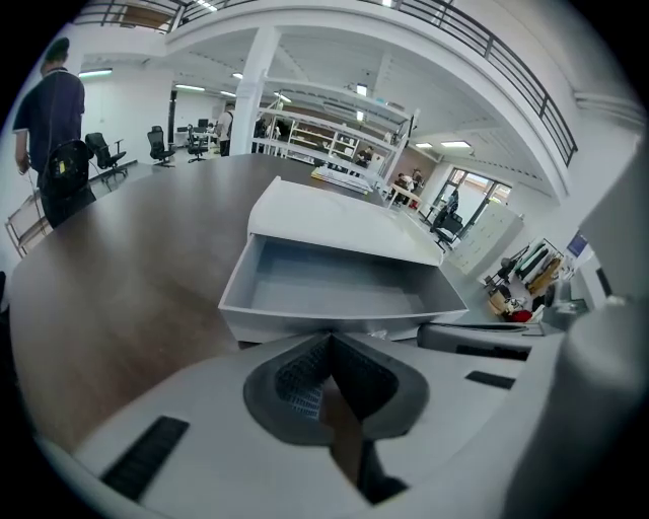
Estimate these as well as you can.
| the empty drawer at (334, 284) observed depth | 16.4 cm |
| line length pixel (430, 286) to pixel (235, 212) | 35.9 cm |
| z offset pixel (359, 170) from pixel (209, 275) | 159.3 cm |
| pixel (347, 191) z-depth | 61.4 cm |
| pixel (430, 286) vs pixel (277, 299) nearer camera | pixel (277, 299) |
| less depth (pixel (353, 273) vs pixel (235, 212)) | pixel (353, 273) |
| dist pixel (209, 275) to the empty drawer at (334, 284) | 14.8 cm |
